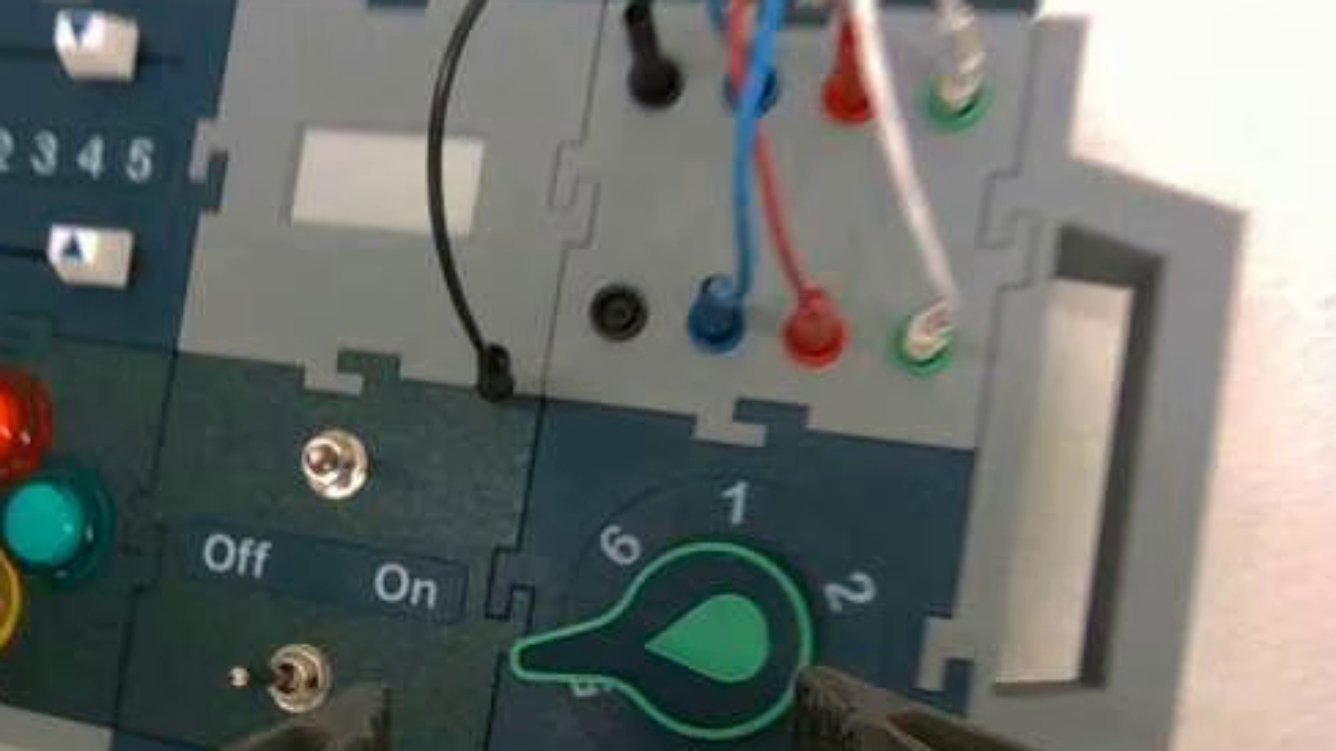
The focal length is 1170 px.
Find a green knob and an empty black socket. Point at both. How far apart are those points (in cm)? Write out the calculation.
Green knob: at (689, 637), depth ≈ 24.5 cm
Empty black socket: at (624, 308), depth ≈ 27.3 cm
Offset in the image plane ≈ 7.5 cm
Depth offset = 27.3 - 24.5 = 2.8 cm
Distance = sqrt(offset in the image plane^2 + depth offset^2) = sqrt(7.5^2 + 2.8^2) = 8.0 cm
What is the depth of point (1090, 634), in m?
0.252
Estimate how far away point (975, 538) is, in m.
0.252
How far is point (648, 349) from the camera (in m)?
0.273
